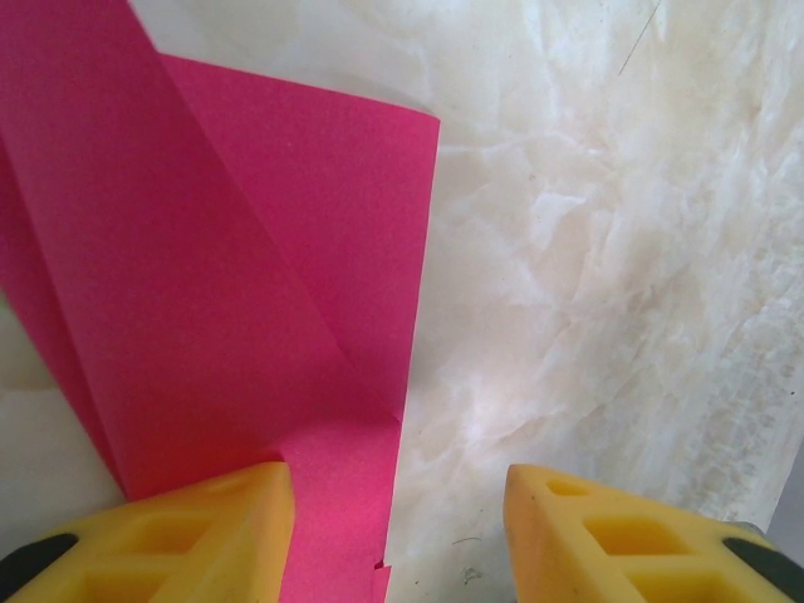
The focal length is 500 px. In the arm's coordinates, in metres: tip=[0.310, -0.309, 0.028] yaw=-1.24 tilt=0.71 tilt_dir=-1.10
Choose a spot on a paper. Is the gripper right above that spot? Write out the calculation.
Paper: pixel (214, 226)
Spot straight below the gripper: (364, 458)
Gap right in the picture ~ -0.024 m
Gap up in the picture ~ 0.050 m
Picture right, in the arm's axes = (cos(yaw), sin(yaw)) = (cos(-1.24), sin(-1.24)) = (0.325, -0.946)
Picture up, in the arm's axes = (-sin(yaw), cos(yaw)) = (0.946, 0.325)
Move = gap right * picture right + gap up * picture up = -0.024 * (0.325, -0.946) + 0.050 * (0.946, 0.325) = (0.040, 0.039) m
Goal = tip + move = (0.310, -0.309) + (0.040, 0.039) = (0.350, -0.270) m
Length of the move = sqrt(0.040**2 + 0.039**2) = 0.056 m
Lined up (within 0.02 m)? 0.056 >= 0.02, so no
